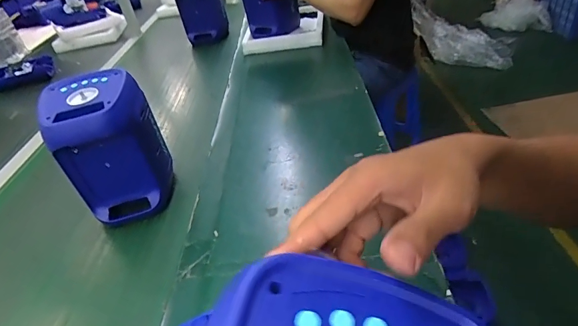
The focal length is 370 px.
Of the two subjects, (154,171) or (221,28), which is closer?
(154,171)

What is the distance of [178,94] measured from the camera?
120.2 cm

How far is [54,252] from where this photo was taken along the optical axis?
770mm

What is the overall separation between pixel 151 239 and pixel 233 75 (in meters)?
0.689

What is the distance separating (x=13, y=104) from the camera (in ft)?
5.328

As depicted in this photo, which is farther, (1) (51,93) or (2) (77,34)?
(2) (77,34)

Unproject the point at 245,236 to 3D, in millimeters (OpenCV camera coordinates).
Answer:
(-77, 128, 656)

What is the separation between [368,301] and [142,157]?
55.9 centimetres

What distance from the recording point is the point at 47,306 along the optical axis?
0.765 meters

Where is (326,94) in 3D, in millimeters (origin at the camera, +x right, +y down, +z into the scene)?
(108, -196, 1070)

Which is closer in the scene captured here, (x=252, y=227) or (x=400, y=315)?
(x=400, y=315)

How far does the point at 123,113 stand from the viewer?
62.7 centimetres

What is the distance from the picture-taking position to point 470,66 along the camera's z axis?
8.310 feet

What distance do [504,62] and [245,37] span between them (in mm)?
1872

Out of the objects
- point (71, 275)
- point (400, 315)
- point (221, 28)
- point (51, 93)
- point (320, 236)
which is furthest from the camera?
point (221, 28)

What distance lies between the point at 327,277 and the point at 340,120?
67.9 centimetres

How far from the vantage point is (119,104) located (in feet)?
2.036

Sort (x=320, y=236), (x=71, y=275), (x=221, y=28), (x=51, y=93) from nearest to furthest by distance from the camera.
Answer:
(x=320, y=236) < (x=51, y=93) < (x=71, y=275) < (x=221, y=28)

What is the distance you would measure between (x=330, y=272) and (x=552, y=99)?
2.618m

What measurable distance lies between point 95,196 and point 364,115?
1.904 feet

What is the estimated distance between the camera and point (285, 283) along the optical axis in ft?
0.657

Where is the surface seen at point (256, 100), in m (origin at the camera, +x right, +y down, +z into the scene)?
(-0.105, -0.203, 1.213)

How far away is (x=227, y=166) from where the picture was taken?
82.8 centimetres
